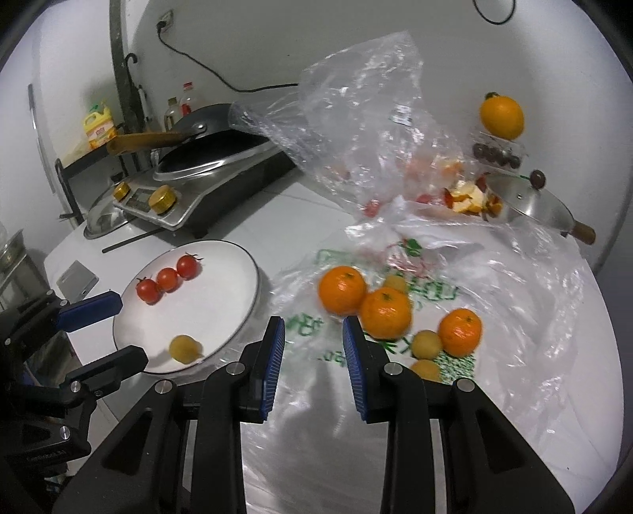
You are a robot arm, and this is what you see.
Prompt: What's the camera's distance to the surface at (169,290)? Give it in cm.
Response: 25 cm

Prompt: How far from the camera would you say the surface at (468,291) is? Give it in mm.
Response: 209 mm

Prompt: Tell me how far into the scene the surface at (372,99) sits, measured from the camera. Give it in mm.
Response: 266 mm

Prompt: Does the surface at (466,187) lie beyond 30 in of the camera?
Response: no

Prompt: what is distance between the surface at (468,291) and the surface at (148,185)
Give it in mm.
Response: 525 mm

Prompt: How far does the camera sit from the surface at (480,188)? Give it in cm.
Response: 36 cm

